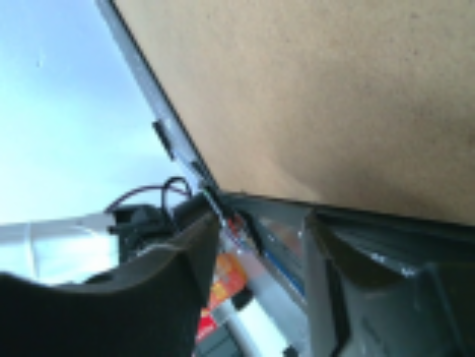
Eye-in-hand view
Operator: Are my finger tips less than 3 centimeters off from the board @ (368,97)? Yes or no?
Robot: No.
